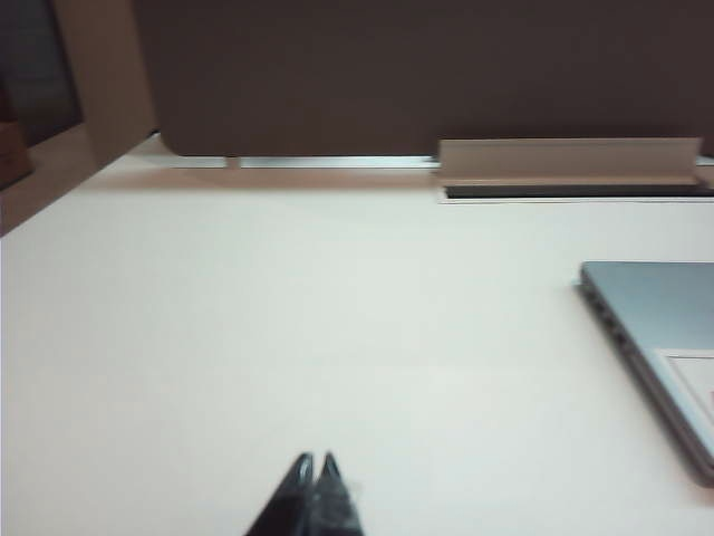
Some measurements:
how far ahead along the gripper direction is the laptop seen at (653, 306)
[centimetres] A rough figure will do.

Approx. 27 cm.

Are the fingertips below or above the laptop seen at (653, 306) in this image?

The fingertips appear below the laptop seen at (653, 306) in the image.

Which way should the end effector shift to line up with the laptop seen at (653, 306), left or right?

My answer: right.

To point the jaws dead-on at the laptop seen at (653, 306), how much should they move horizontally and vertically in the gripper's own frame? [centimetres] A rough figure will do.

Move the gripper 23 cm right and 14 cm down.

